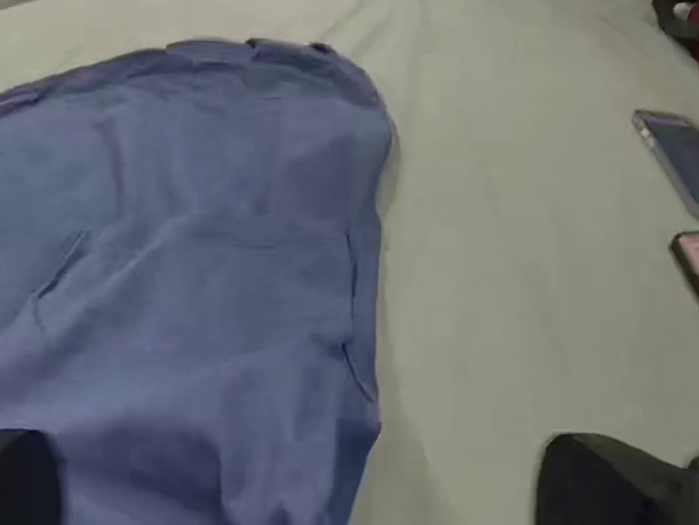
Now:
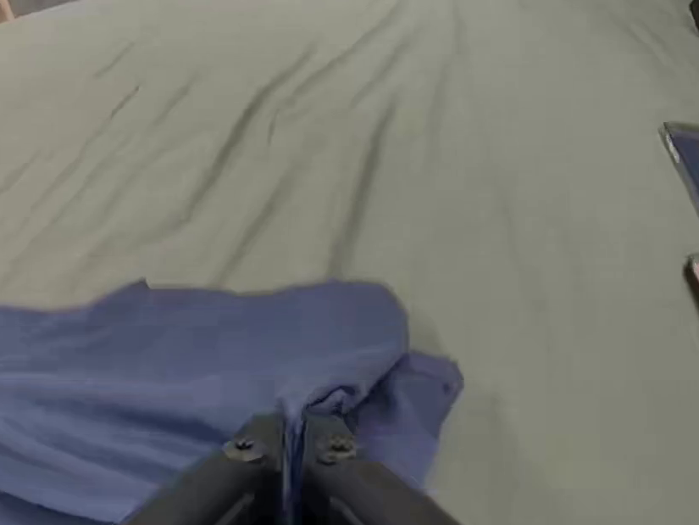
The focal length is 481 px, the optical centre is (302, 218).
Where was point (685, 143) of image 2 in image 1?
[658, 128]
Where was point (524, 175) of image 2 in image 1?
[503, 160]
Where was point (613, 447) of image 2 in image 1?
[623, 425]
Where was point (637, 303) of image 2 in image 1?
[629, 280]
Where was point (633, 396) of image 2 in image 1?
[636, 373]
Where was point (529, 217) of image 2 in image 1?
[512, 200]
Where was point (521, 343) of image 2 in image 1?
[517, 323]
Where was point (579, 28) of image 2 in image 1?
[545, 25]
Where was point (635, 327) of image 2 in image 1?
[630, 304]
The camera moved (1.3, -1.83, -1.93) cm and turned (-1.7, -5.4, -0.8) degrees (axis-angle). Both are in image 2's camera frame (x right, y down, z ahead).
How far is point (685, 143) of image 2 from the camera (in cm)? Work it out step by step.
In image 1: (658, 128)
Lens distortion: too large to triangulate
Depth ≈ 34.1 cm
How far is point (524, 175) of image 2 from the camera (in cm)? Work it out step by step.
In image 1: (503, 160)
Lens distortion: too large to triangulate
Depth ≈ 34.0 cm
